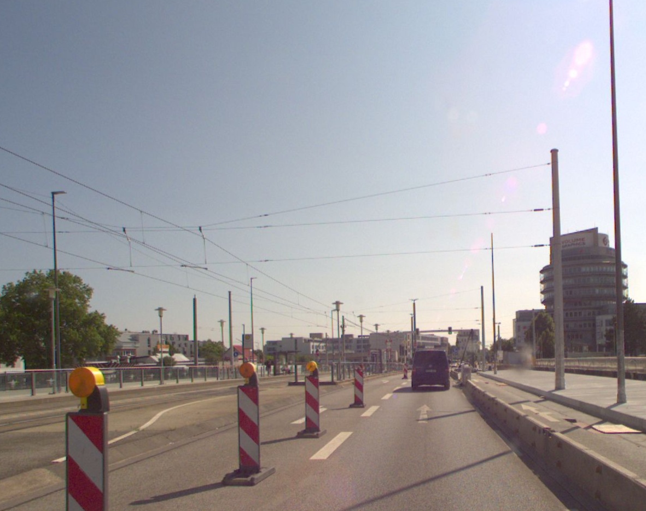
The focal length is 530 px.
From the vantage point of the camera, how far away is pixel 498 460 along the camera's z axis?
711 cm

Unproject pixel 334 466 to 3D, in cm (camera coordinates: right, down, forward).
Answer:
(17, 295, 734)

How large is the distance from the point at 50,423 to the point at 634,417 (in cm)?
1315

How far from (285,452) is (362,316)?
102 feet

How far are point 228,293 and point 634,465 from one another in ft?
191

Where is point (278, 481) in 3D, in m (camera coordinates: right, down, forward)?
(-0.56, 2.82, 6.62)

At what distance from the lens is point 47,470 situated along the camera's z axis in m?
7.14

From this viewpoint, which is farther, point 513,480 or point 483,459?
point 483,459

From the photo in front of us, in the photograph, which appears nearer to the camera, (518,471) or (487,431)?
(518,471)

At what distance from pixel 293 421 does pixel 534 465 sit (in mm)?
7163

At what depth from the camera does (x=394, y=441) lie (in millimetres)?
9182

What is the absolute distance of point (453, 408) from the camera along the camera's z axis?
1509cm

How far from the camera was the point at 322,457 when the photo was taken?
8.01m

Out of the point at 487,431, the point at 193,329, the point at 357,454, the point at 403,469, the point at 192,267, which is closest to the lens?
the point at 403,469

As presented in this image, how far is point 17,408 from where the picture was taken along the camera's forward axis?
59.5 feet

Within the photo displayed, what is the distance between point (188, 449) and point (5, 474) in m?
2.76

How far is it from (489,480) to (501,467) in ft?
2.37

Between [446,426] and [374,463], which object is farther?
[446,426]

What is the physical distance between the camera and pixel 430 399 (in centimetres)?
1881

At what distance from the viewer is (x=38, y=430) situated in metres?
11.5

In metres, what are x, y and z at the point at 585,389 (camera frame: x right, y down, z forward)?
(10.26, 4.94, 18.79)

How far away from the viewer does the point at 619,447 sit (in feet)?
25.2

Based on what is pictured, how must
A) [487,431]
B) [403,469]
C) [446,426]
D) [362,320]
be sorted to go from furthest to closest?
[362,320], [446,426], [487,431], [403,469]
